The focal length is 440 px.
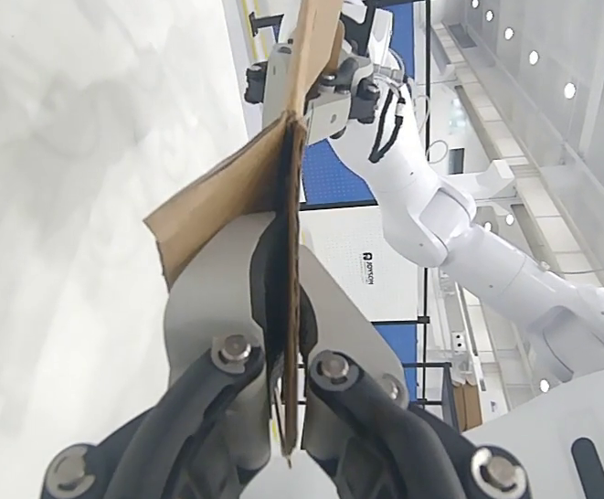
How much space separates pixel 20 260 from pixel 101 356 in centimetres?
10.7

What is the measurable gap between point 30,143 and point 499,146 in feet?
21.592

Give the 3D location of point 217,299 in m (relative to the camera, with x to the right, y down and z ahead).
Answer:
(-0.019, 0.011, 0.099)

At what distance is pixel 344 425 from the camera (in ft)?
0.270

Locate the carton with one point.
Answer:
(289,276)

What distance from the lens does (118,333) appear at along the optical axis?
347 millimetres

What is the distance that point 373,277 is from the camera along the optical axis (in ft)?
12.905

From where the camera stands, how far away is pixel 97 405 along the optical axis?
0.315m

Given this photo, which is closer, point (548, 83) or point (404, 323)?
point (404, 323)

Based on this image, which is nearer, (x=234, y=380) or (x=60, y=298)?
(x=234, y=380)

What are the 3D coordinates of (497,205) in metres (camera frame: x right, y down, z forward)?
(2.670, -0.605, 6.006)

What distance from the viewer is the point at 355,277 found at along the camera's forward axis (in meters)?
3.972

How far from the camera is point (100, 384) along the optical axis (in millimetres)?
320

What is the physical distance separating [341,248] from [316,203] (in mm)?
479

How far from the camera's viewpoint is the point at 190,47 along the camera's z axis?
505 mm

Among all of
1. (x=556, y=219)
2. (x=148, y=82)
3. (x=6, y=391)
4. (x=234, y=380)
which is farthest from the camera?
(x=556, y=219)

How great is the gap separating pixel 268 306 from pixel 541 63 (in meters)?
6.790

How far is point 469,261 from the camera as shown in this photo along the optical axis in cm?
59.9
